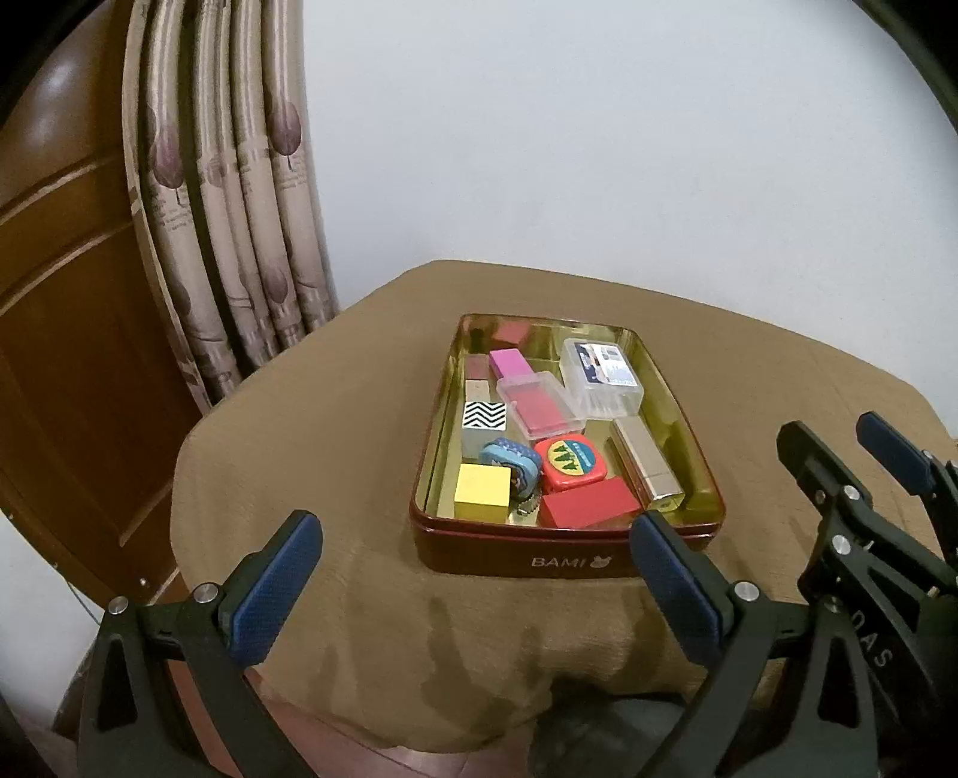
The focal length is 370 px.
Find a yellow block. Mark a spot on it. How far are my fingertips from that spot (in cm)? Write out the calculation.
Where the fingertips would meet: pixel (476, 503), depth ≈ 13.1 cm
Yellow block: pixel (482, 492), depth ≈ 19.6 cm
Forward = object depth - fingertip depth = 19.6 - 13.1 = 6.5 cm
Right of the fingertips ≈ 0.4 cm
Down from the fingertips ≈ 1.1 cm
Total distance = √(forward² + right² + down²) = √(6.5² + 0.4² + 1.1²) = 6.6 cm
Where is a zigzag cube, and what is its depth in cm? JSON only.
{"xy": [484, 418], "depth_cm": 24.5}
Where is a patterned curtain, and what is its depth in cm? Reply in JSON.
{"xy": [240, 228], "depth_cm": 56.2}
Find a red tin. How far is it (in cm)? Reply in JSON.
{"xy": [575, 560], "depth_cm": 17.2}
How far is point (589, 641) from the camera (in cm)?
15.9
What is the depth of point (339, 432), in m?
0.28
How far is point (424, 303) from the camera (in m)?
0.50
